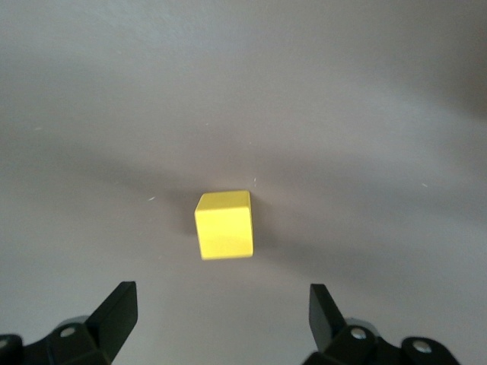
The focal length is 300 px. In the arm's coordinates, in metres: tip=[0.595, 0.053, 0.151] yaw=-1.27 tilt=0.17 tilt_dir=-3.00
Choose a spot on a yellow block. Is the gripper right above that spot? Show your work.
Yellow block: pixel (224, 225)
Going straight down, the gripper lands at: (235, 218)
Error right in the image ≈ -0.010 m
Error up in the image ≈ -0.006 m
Image right, in the arm's axes = (cos(yaw), sin(yaw)) = (cos(-1.27), sin(-1.27)) = (0.296, -0.955)
Image up, in the arm's axes = (-sin(yaw), cos(yaw)) = (0.955, 0.296)
Move = error right × image right + error up × image up = -0.010 × (0.296, -0.955) + (-0.006) × (0.955, 0.296) = (-0.009, 0.008) m
New position = tip + move = (0.595, 0.053) + (-0.009, 0.008) = (0.586, 0.061) m
Length of the move = √((-0.009)² + 0.008²) = 0.012 m
Lined up (within 0.02 m)? 0.012 < 0.02, so yes
